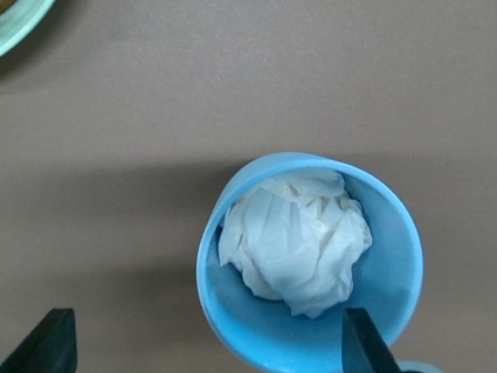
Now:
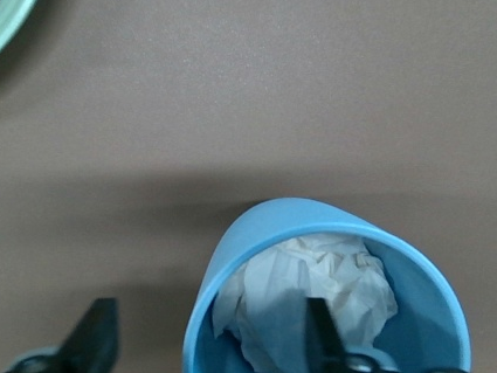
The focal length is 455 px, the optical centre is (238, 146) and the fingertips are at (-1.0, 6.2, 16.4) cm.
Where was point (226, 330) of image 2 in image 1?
[229, 261]
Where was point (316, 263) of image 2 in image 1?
[306, 207]
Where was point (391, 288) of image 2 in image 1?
[367, 224]
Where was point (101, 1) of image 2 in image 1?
out of view
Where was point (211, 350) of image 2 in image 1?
[218, 277]
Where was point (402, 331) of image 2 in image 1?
[375, 260]
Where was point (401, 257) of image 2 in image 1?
[376, 196]
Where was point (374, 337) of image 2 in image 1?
[352, 264]
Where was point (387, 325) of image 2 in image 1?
[363, 255]
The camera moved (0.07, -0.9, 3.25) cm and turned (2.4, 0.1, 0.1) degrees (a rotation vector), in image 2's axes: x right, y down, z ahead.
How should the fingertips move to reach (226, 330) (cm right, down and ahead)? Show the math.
In image 1: (229, 261)
Lens distortion: small
Corrected for the turn = (229, 261) rotated by (-2.4, -0.1, -0.1) degrees = (228, 282)
Shift in y = 282 - 330 = -48 px
Pixels from centre = 282 - 146 = 136 px
Depth = (focal length × move down - pixels from centre × move ahead) / shift = (455 × (-0.9) - 136 × 3.25) / (-48) = (-409.5 - 442) / (-48) = -851.5 / (-48) = 17.7 cm
Right of the camera = (x - centre x) × depth / focal length = (226 - 238) × 17.7 / 455 = -0.5 cm
Down from the camera = (y - centre y) × depth / focal length = (330 - 146) × 17.7 / 455 = 7.2 cm
From the fingertips = (right, down, depth) - fingertips = (-0.5, 7.2, 17.7) - (-1.0, 6.2, 16.4) = (0.5, 1.0, 1.3) cm
Would closing now pinch that exact spot? maybe
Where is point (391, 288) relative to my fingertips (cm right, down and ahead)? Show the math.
In image 1: (367, 224)
Lens distortion: small
Corrected for the turn = (367, 224) rotated by (-2.4, -0.1, -0.1) degrees = (367, 244)
Shift in y = 244 - 288 = -44 px
Pixels from centre = 244 - 146 = 98 px
Depth = (focal length × move down - pixels from centre × move ahead) / shift = (455 × (-0.9) - 98 × 3.25) / (-44) = (-409.5 - 318.5) / (-44) = -728 / (-44) = 16.5 cm
Right of the camera = (x - centre x) × depth / focal length = (391 - 238) × 16.5 / 455 = 5.5 cm
Down from the camera = (y - centre y) × depth / focal length = (288 - 146) × 16.5 / 455 = 5.1 cm
From the fingertips = (right, down, depth) - fingertips = (5.5, 5.1, 16.5) - (-1.0, 6.2, 16.4) = (6.5, -1.1, 0.1) cm
Would closing now pinch that exact spot? no
